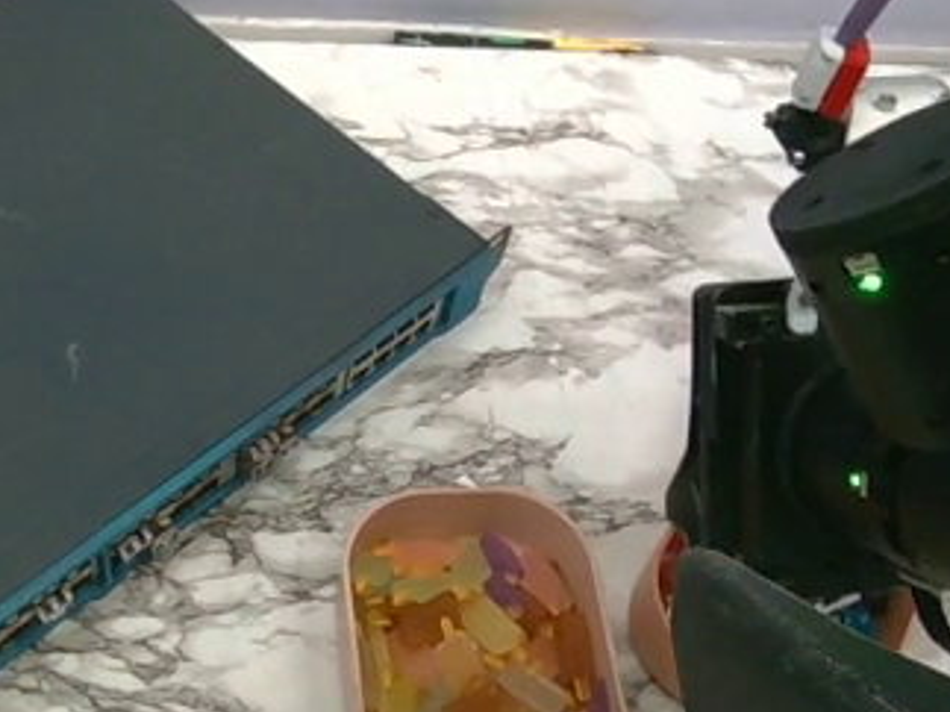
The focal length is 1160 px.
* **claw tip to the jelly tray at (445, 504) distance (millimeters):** 324
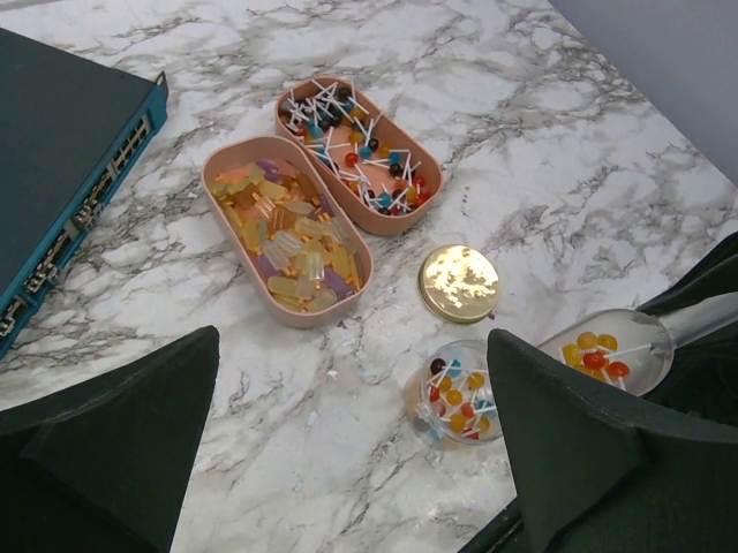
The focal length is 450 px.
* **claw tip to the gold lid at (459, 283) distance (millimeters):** 318
